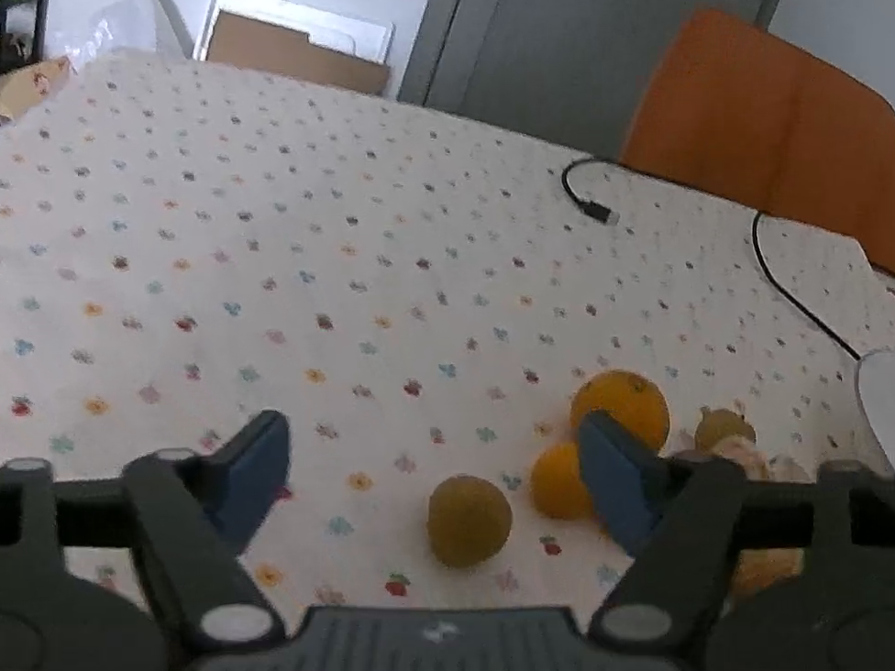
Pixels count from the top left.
Which way would you flick the small orange at column 620, row 392, right or left from the camera's view, to shrink its gap to the round brown-green fruit at column 468, row 508?
Left

Does a tool sliding straight from the round brown-green fruit at column 468, row 508 to the small orange at column 620, row 392 move toward the image's left edge?
No

